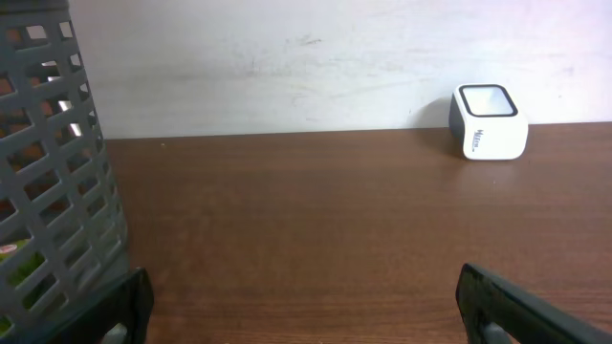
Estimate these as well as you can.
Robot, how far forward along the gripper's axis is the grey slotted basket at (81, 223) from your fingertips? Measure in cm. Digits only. 14.2
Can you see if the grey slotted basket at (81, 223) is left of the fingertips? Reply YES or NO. YES
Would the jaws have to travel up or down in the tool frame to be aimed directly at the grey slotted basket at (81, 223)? down
